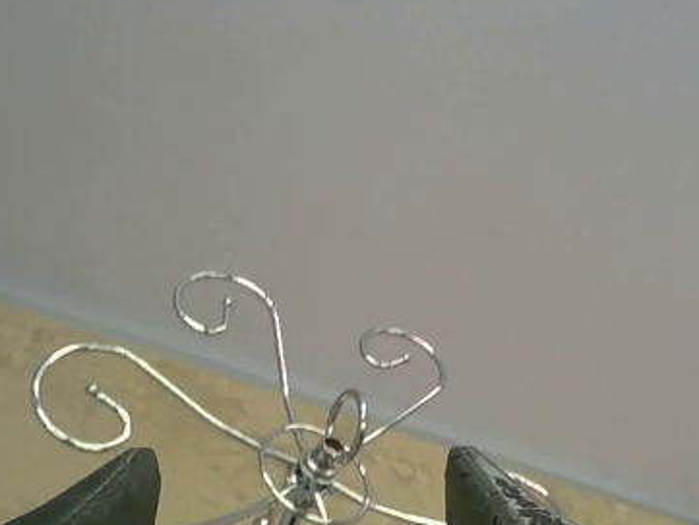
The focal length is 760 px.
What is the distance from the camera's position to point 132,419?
73.1 centimetres

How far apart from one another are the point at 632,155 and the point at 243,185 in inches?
14.93

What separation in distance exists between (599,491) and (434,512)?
296 mm

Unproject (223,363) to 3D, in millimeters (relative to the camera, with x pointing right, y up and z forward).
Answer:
(-145, -116, 858)

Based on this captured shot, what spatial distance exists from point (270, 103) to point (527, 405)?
0.484 meters

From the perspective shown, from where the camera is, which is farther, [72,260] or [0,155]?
[72,260]

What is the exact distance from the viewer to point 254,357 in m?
0.866

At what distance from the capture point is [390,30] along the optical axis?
26.47 inches

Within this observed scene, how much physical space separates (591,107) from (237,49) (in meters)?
0.327

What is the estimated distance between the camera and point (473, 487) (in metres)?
0.117

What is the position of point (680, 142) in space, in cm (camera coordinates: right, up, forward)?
(31.7, 11.4, 73.4)

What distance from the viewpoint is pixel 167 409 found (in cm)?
75.9

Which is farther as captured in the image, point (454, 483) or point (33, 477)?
point (33, 477)

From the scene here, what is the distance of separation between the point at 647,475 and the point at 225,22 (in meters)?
0.781

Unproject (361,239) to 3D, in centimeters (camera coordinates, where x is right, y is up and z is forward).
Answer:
(1.2, 2.3, 78.7)

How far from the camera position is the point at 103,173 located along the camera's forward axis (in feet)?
2.437

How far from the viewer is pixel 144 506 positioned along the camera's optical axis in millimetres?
132

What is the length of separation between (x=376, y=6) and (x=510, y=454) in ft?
1.916

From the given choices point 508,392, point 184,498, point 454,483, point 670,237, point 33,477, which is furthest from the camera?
point 508,392

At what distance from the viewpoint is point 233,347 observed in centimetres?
85.8

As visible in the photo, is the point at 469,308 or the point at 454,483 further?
the point at 469,308

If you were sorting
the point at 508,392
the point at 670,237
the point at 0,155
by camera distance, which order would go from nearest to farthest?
the point at 0,155, the point at 670,237, the point at 508,392

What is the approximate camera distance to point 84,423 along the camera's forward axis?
700mm
